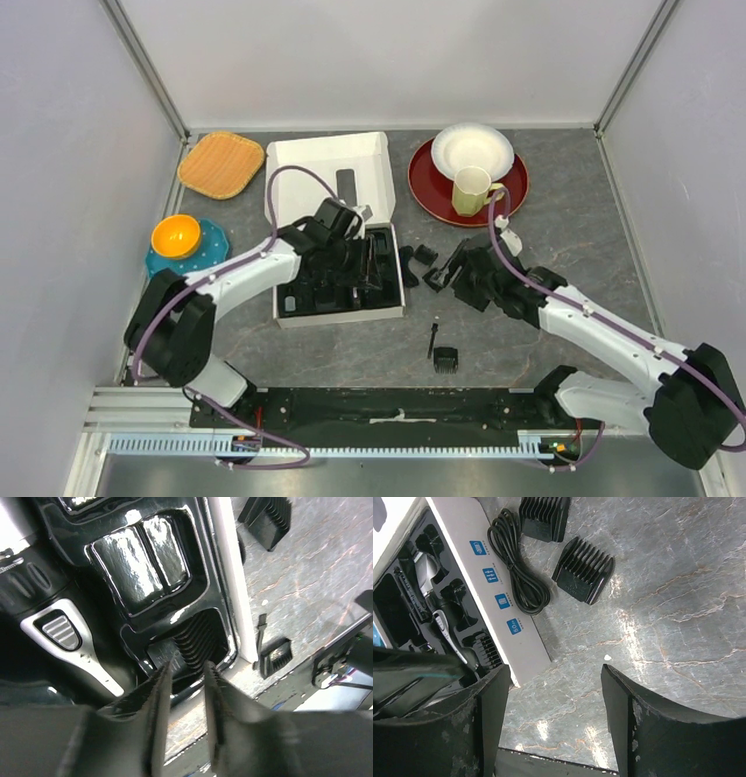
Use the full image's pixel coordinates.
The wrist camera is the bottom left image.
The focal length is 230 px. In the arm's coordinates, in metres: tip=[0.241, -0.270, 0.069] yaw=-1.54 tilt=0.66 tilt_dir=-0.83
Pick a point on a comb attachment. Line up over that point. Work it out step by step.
Comb attachment: at (198, 638)
Where the gripper would land: (177, 657)
Gap right in the picture ≈ 0.014 m
Gap up in the picture ≈ 0.014 m
Picture right, in the arm's axes = (cos(yaw), sin(yaw)) = (cos(-1.54), sin(-1.54)) = (0.031, -1.000)
Picture up, in the arm's axes = (-sin(yaw), cos(yaw)) = (1.000, 0.031)
Move = gap right * picture right + gap up * picture up = 0.014 * (0.031, -1.000) + 0.014 * (1.000, 0.031) = (0.014, -0.014) m
New position = tip + move = (0.241, -0.270) + (0.014, -0.014) = (0.255, -0.284) m
Length of the move = sqrt(0.014^2 + (-0.014)^2) = 0.01980 m
Lined up to begin with (within 0.02 m)? 0.01980 < 0.02, so yes
